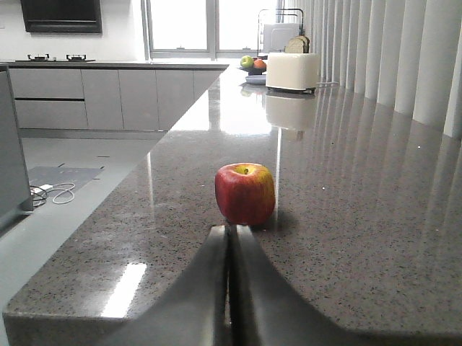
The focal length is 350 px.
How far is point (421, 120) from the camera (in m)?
0.940
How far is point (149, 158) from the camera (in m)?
0.664
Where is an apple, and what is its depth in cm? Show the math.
Position in the image: (244, 185)
Endpoints: (216, 195), (273, 192)
Span in pixels = sqrt((273 - 216)^2 + (195 - 192)^2) = 57 px
Real span: about 6.5 cm
Distance from the camera = focal length * real span / span in pixels = 350 * 6.5 / 57 = 39.9 cm
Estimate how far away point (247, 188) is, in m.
0.383
